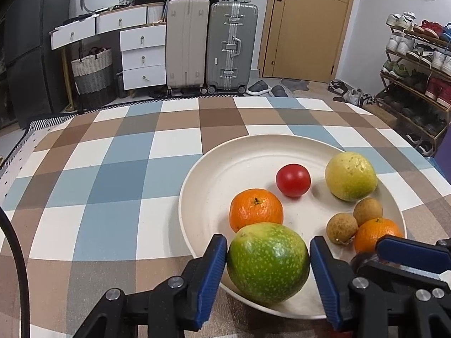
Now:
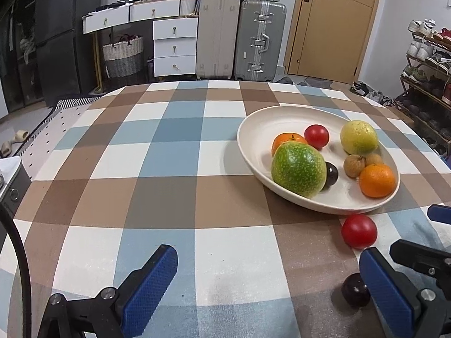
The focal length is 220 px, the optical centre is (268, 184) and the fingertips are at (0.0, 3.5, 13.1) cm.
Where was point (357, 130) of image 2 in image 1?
[349, 169]
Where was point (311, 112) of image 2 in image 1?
[287, 139]
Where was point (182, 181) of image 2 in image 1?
[120, 268]
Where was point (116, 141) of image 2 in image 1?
[53, 202]
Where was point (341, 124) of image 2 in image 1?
[327, 155]
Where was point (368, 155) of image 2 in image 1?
[363, 200]
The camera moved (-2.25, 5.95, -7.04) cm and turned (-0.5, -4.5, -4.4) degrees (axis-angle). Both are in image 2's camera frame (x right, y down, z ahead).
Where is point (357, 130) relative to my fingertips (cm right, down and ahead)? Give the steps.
In image 1: (349, 169)
Lens distortion: too large to triangulate
Depth by eye ≈ 25.7 cm
Right of the camera ≈ 11.3 cm
Down from the camera ≈ -6.9 cm
From the fingertips = (right, down, depth) − fingertips = (11.3, -6.9, 25.7) − (0.0, 3.5, 13.1) = (11.3, -10.4, 12.6) cm
Would the fingertips close on that exact spot? no
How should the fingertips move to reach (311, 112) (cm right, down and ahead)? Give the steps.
In image 1: (287, 139)
Lens distortion: too large to triangulate
Depth by eye ≈ 32.0 cm
Right of the camera ≈ 6.7 cm
Down from the camera ≈ -11.1 cm
From the fingertips = (right, down, depth) − fingertips = (6.7, -11.1, 32.0) − (0.0, 3.5, 13.1) = (6.7, -14.6, 18.9) cm
Would the fingertips close on that exact spot? no
